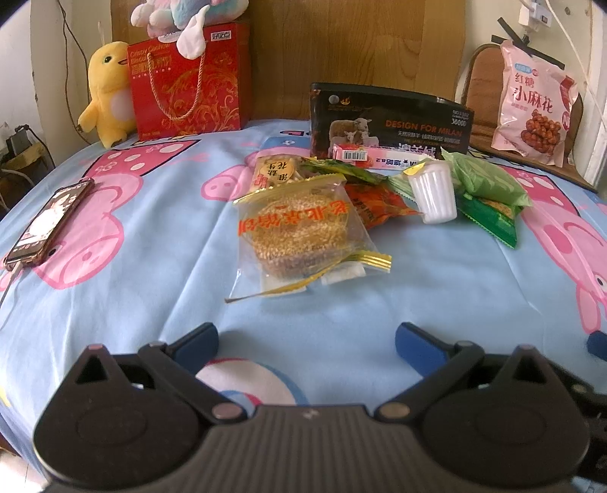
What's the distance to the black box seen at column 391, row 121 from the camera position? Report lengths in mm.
280
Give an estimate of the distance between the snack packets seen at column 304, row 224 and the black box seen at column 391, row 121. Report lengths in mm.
199
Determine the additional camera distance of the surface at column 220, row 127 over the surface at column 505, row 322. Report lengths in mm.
280
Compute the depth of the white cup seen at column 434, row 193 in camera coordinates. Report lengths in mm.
198
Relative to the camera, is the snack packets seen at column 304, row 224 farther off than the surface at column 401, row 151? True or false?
false
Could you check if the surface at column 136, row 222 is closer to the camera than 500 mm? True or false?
true
